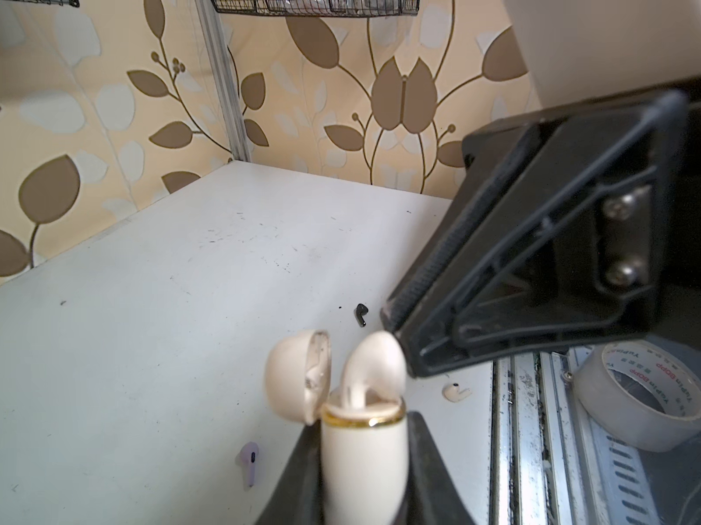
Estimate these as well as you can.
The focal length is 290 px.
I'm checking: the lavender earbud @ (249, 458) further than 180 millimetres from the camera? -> Yes
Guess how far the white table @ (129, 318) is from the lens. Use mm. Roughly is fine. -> 415 millimetres
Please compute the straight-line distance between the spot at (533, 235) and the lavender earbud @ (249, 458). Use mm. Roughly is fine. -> 299 millimetres
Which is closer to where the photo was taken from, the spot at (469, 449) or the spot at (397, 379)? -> The spot at (397, 379)
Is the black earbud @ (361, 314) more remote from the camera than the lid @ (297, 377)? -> Yes
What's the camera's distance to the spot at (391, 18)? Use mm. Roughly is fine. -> 577 millimetres
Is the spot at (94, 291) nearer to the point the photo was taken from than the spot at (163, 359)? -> No
